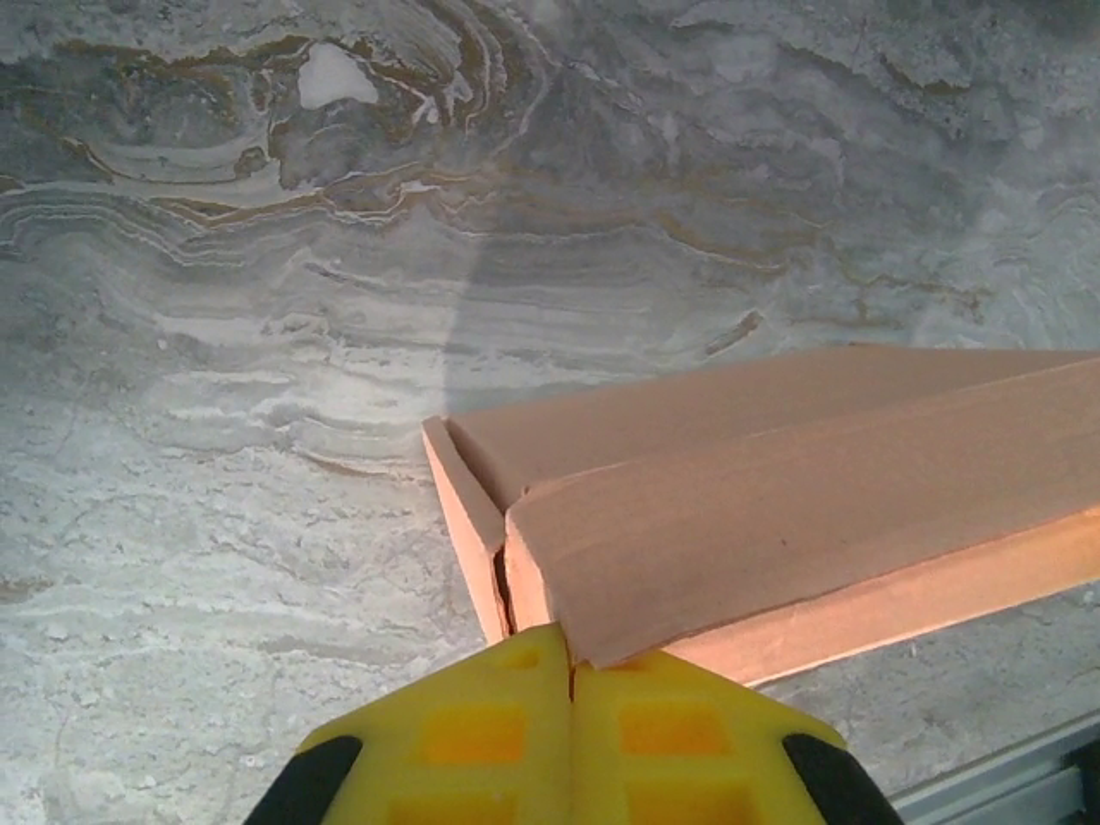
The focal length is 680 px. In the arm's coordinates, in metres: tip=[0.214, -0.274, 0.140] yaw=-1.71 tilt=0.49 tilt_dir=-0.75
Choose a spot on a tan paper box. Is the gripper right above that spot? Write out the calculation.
Tan paper box: at (774, 516)
Going straight down, the gripper lands at: (452, 505)
Offset right in the picture ~ 0.029 m
Offset up in the picture ~ 0.020 m
Picture right, in the arm's axes = (cos(yaw), sin(yaw)) = (cos(-1.71), sin(-1.71)) = (-0.139, -0.990)
Picture up, in the arm's axes = (-sin(yaw), cos(yaw)) = (0.990, -0.139)
Move = offset right * picture right + offset up * picture up = 0.029 * (-0.139, -0.990) + 0.020 * (0.990, -0.139) = (0.016, -0.031) m
New position = tip + move = (0.214, -0.274) + (0.016, -0.031) = (0.230, -0.305) m
Distance to move = sqrt(0.016**2 + (-0.031)**2) = 0.035 m
Lined up (within 0.02 m)? 0.035 >= 0.02, so no
